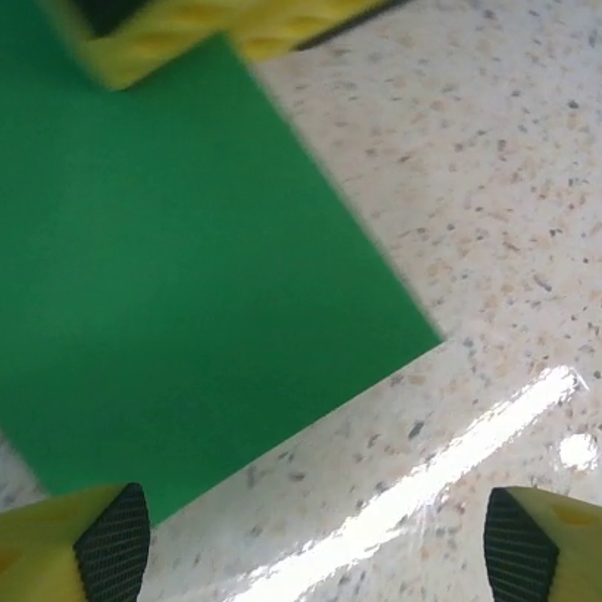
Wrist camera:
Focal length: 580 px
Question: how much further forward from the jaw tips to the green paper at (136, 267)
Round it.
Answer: About 5cm.

